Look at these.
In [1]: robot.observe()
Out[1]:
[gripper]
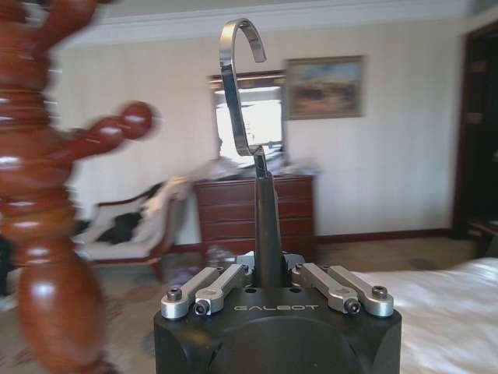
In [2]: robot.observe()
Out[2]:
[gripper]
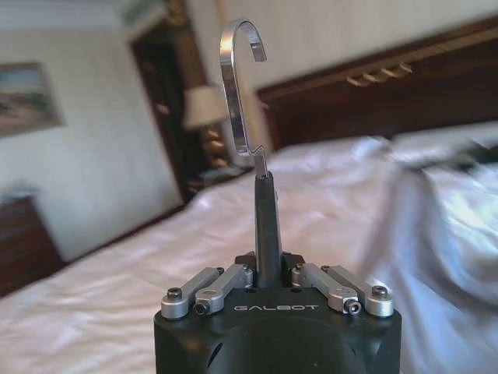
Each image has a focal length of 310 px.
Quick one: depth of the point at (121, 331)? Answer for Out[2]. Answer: The point at (121, 331) sits about 0.85 metres away.
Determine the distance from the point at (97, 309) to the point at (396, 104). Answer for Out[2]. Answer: Straight line: 1.91 metres.
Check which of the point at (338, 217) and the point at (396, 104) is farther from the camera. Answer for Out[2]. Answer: Farther: the point at (396, 104)
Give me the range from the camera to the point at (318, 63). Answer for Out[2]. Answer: 2.17 metres.
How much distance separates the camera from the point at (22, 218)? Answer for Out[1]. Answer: Roughly 0.28 metres.
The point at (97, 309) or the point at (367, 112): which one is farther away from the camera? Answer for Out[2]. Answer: The more distant is the point at (367, 112).
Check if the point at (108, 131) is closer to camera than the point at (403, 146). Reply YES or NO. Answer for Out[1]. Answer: YES.
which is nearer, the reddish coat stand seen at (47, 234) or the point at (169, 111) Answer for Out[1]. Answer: The reddish coat stand seen at (47, 234).
